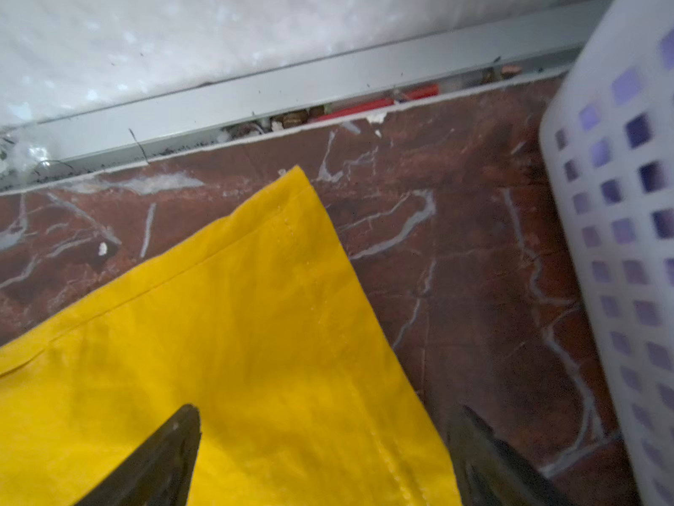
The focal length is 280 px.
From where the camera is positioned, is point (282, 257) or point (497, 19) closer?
point (282, 257)

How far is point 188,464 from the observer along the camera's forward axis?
0.083 meters

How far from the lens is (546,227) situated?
12.0 cm

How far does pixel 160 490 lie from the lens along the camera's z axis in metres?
0.070

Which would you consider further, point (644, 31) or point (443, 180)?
point (443, 180)

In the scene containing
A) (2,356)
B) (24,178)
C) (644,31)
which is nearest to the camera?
(644,31)

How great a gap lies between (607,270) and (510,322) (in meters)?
0.034

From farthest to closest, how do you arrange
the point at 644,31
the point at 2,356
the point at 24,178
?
the point at 24,178
the point at 2,356
the point at 644,31

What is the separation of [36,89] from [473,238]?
202mm

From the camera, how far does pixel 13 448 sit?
0.101 meters

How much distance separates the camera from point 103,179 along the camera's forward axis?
116 millimetres

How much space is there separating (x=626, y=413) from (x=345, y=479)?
97 millimetres

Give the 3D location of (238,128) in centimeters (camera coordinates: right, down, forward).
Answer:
(-5.0, -5.8, 14.1)

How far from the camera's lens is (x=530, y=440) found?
0.112m

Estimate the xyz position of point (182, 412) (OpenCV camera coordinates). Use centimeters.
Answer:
(-4.8, 4.6, 8.6)

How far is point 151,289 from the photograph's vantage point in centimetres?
11.0

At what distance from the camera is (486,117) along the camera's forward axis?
0.123 meters

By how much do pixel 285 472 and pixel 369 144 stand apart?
0.403 feet

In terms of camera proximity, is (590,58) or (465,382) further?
(465,382)

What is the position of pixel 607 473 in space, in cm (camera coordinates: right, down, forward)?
(10.0, 7.6, 11.2)

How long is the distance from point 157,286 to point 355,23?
14.0 cm

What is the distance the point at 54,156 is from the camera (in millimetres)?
131

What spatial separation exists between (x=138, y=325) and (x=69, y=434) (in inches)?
1.74
